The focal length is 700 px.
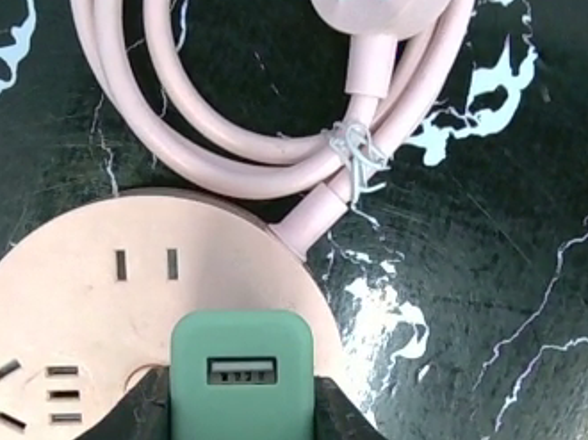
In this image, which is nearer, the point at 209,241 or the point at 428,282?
the point at 209,241

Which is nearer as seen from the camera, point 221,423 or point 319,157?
point 221,423

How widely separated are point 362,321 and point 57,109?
0.344 feet

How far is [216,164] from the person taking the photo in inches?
7.34

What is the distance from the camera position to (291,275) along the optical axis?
0.168 meters

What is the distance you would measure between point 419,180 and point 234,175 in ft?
0.177

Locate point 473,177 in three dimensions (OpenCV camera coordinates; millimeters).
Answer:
(51, -12, 204)

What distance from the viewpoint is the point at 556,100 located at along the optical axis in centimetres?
20.4

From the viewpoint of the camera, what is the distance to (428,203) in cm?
20.3

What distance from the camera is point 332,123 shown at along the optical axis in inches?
7.81

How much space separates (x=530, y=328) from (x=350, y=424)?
0.114 m

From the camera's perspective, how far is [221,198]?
19.5 centimetres

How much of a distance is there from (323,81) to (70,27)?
7.0cm

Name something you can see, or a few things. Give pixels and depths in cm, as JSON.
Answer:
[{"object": "dark green charger block", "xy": [241, 424], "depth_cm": 12.2}, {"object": "round pink socket", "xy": [66, 328], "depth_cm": 16.6}]

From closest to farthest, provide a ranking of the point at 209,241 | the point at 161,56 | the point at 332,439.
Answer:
the point at 332,439 → the point at 209,241 → the point at 161,56

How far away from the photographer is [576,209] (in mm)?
207

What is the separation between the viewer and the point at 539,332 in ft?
0.688

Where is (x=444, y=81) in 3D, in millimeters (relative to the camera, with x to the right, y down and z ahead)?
(39, -36, 189)
